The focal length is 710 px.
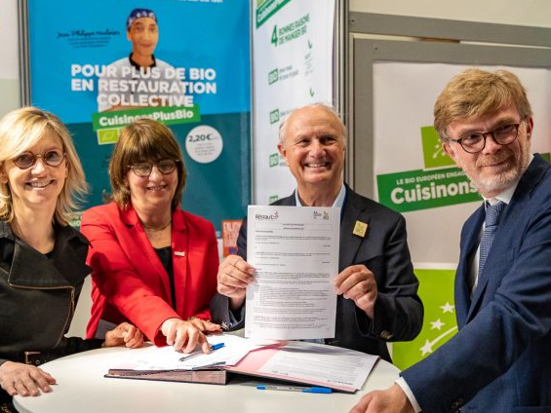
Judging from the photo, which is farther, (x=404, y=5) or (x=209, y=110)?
(x=209, y=110)

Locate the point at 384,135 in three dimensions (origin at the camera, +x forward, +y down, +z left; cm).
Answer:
(277, -27, -42)

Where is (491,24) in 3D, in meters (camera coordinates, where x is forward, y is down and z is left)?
(2.90, -0.73, -0.87)

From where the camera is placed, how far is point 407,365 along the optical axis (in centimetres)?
265

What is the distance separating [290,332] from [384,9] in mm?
1541

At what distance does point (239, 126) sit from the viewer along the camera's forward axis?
3.69m

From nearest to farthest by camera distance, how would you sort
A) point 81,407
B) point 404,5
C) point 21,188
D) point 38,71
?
1. point 81,407
2. point 21,188
3. point 404,5
4. point 38,71

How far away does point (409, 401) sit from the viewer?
1.41 m

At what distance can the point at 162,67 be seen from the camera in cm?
355

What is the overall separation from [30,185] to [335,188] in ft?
2.78

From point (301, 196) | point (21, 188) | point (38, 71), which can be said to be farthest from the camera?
point (38, 71)

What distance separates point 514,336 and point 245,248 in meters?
0.87

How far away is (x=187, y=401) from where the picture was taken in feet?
4.64

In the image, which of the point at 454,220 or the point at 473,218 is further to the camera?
the point at 454,220

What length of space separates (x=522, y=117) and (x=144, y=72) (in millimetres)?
2283

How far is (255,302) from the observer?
1723 mm

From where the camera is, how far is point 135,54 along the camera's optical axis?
350 centimetres

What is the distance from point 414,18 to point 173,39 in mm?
1299

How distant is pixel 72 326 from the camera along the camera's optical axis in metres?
3.18

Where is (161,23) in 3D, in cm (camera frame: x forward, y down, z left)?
(355, -90, 56)

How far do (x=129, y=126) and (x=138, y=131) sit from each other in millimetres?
74

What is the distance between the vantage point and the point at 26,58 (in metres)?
3.31

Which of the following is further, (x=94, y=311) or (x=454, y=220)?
(x=454, y=220)
